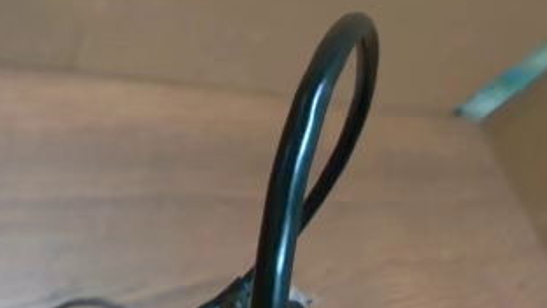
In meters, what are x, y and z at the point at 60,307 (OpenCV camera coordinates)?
(-0.186, 0.133, 0.501)

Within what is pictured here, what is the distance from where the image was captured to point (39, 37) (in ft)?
1.93

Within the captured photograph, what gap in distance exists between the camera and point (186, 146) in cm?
67.2

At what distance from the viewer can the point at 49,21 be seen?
57.4 cm

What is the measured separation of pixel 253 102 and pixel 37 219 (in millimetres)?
335

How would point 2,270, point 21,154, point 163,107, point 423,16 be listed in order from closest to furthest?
point 2,270 < point 21,154 < point 163,107 < point 423,16

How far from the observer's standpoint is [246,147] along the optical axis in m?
0.72

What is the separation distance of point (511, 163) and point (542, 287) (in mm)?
226

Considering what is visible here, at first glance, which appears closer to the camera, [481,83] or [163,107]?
[163,107]

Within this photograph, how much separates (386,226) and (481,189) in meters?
0.26

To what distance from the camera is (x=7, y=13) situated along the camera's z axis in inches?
21.64

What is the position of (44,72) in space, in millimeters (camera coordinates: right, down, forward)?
(-253, -91, 623)

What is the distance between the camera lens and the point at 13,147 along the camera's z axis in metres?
0.56

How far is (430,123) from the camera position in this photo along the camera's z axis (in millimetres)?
970

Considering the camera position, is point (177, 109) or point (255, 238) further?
point (177, 109)

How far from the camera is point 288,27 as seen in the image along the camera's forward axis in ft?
2.26

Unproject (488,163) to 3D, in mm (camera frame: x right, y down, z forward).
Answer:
(376, 16, 999)

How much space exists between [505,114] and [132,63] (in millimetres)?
678

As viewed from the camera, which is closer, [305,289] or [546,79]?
[305,289]

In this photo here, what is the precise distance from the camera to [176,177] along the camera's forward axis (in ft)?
2.10

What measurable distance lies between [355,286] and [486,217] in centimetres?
32.8

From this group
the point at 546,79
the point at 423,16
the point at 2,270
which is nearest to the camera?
the point at 2,270

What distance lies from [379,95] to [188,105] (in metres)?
0.33
